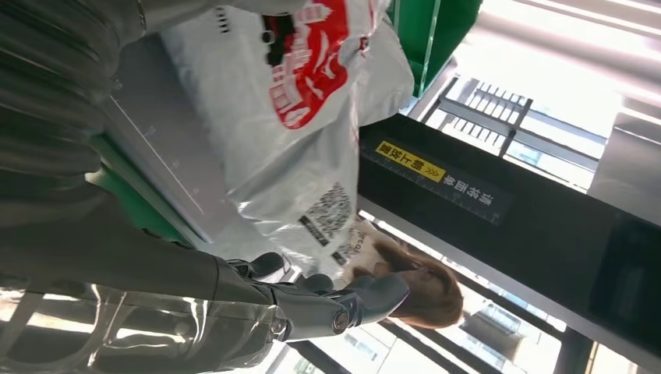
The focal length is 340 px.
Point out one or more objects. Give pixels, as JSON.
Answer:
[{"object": "package", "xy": [296, 117]}]

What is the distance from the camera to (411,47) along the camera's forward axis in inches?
18.78
